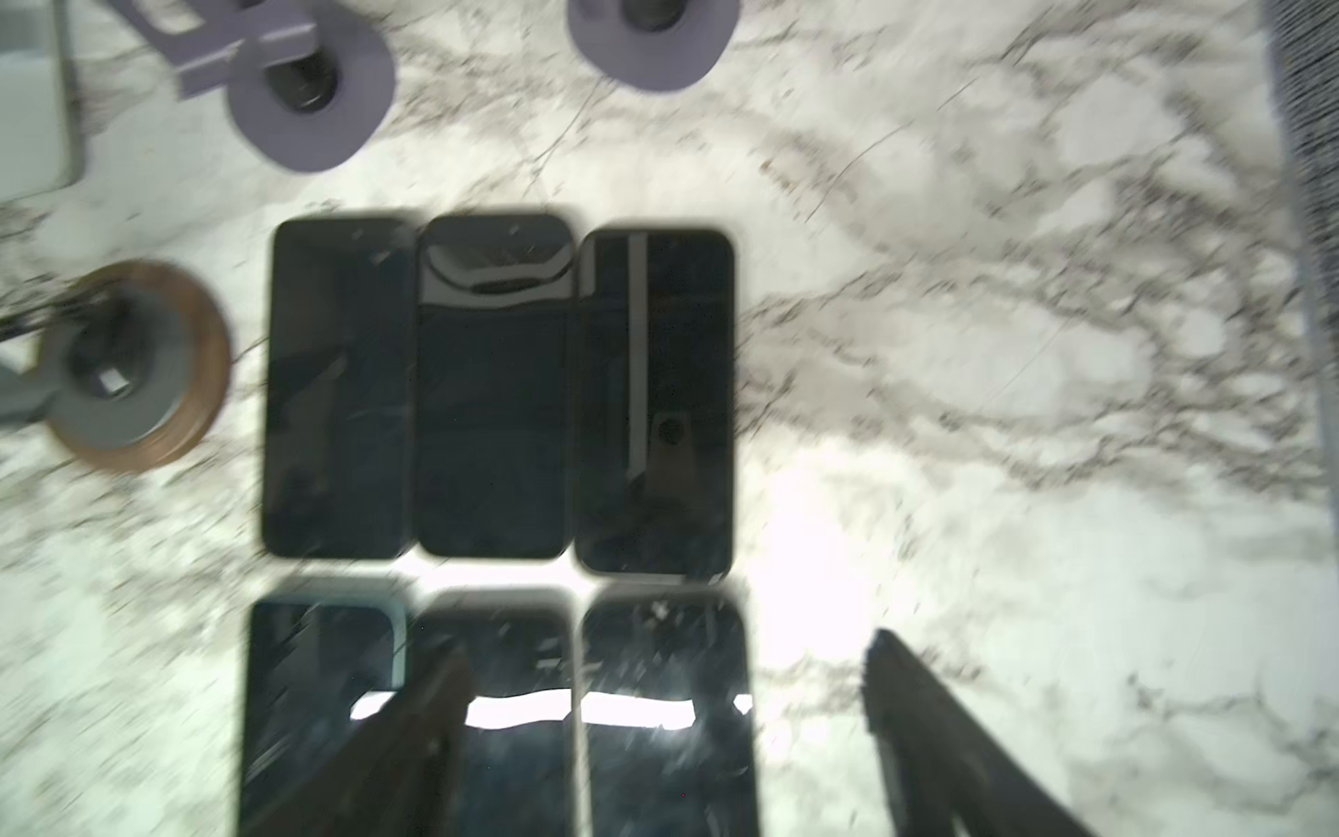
Which horizontal direction does the marble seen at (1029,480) take toward the dark phone seen at (671,745) in this image, right or left?
[A] right [B] left
B

Does the black phone seen at (495,263) come in narrower than 41 mm?
[A] Yes [B] No
B

Moving the black phone seen at (495,263) toward the marble: is that a move to the left or to the right in this view?
[A] right [B] left
A

Which direction on screen, down or up, brings the black phone seen at (495,263) to the dark phone seen at (671,745)?
[A] up [B] down
B

